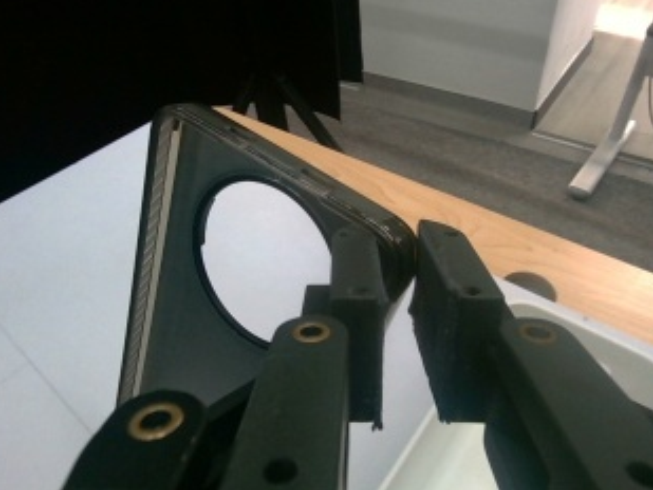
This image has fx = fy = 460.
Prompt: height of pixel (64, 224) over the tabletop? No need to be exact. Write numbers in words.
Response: Zero centimetres.

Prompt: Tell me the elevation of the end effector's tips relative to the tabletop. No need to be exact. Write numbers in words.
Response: Twenty-five centimetres.

